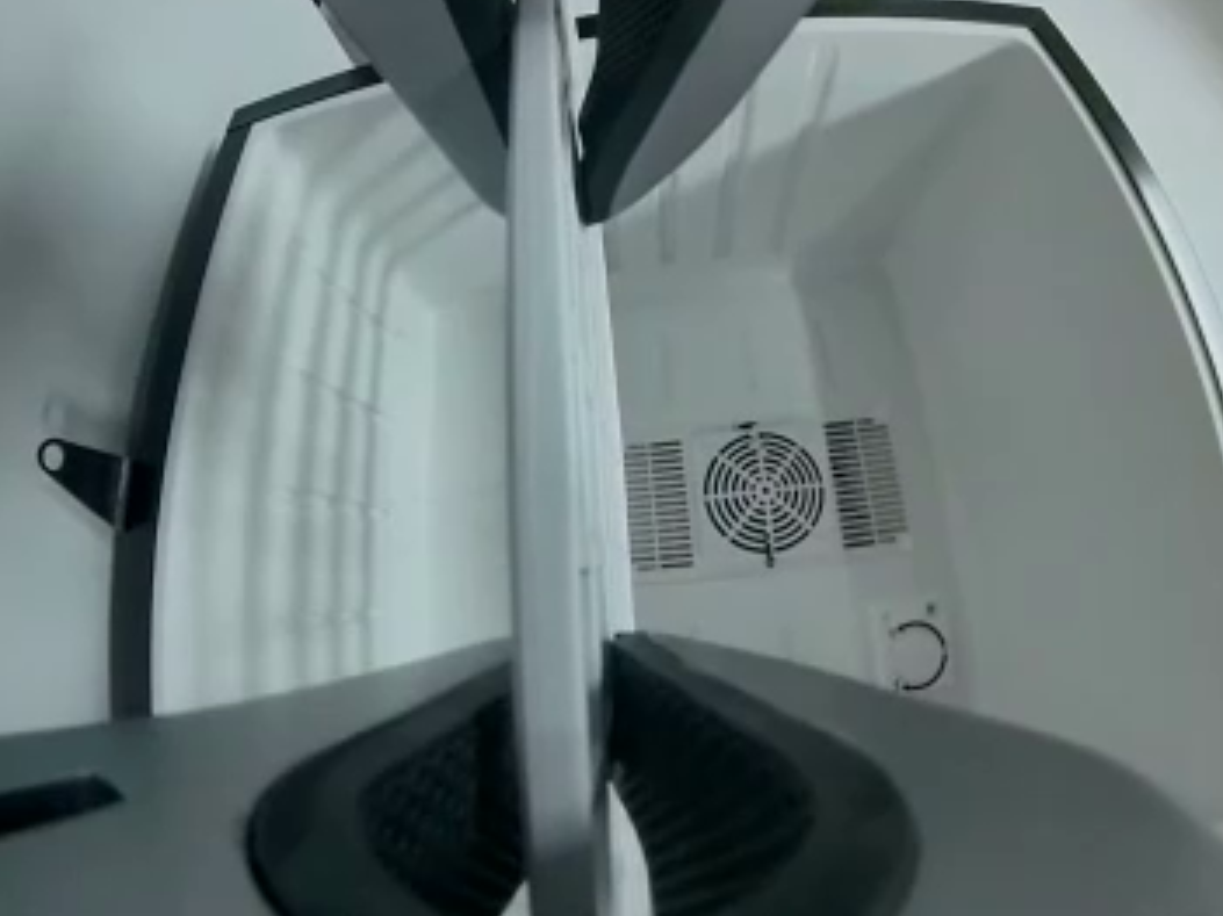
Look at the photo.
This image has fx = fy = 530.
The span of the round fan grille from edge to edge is 0.09 m.
